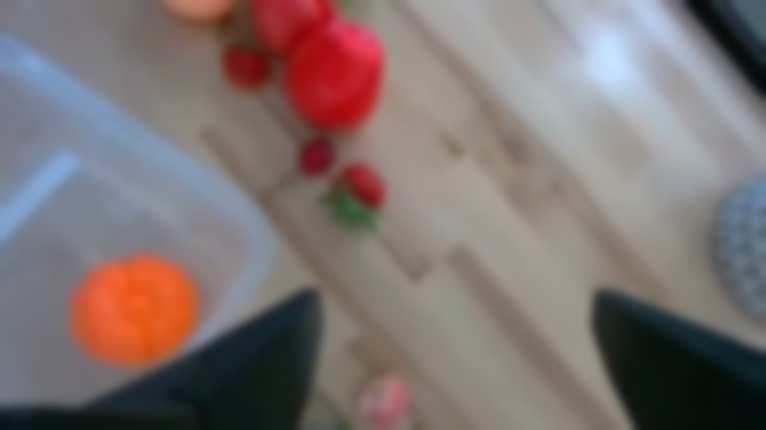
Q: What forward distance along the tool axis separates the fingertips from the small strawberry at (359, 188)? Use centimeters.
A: 15.5cm.
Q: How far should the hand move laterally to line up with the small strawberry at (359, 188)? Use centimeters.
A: Left by 5.1cm.
